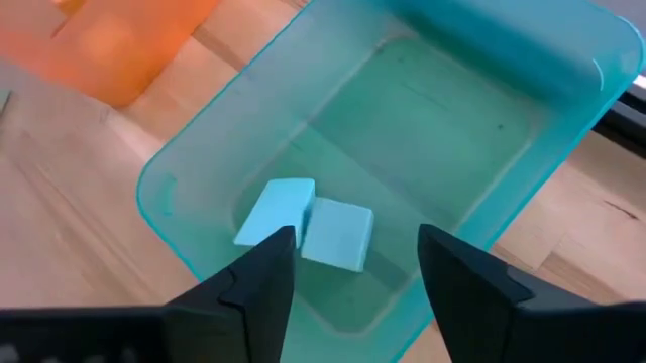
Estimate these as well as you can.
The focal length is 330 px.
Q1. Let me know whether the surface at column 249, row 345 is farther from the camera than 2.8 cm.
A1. yes

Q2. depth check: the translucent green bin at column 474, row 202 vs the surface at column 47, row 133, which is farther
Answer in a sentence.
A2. Out of the translucent green bin at column 474, row 202 and the surface at column 47, row 133, the one further from the camera is the surface at column 47, row 133.

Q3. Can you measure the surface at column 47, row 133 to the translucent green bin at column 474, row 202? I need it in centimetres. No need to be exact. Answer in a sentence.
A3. The straight-line distance between the surface at column 47, row 133 and the translucent green bin at column 474, row 202 is 31 cm.

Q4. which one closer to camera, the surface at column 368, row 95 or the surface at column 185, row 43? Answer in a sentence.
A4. Of the surface at column 185, row 43 and the surface at column 368, row 95, the one nearer the lens is the surface at column 368, row 95.

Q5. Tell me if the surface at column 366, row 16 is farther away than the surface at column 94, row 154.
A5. no

